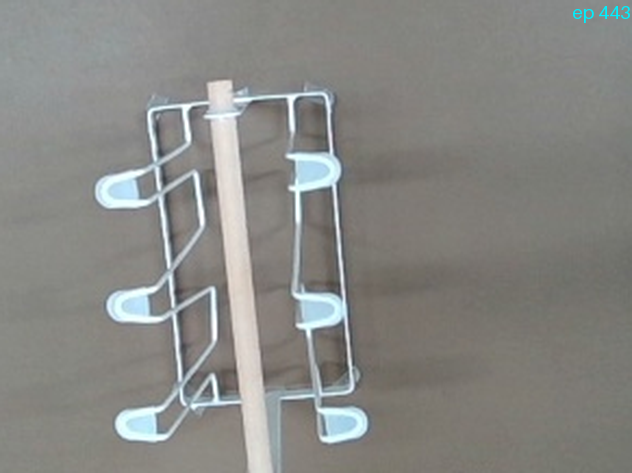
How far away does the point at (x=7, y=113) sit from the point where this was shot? About 60.6 cm
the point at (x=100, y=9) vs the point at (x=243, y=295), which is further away The point at (x=100, y=9)
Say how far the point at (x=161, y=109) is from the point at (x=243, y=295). About 20.5 cm
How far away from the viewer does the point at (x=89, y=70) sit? About 60.2 cm
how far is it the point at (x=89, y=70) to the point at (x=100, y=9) About 4.4 cm
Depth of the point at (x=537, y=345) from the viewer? About 65.3 cm
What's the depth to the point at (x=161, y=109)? About 60.4 cm
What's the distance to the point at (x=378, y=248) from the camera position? About 63.4 cm
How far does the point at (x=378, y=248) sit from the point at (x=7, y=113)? About 29.3 cm
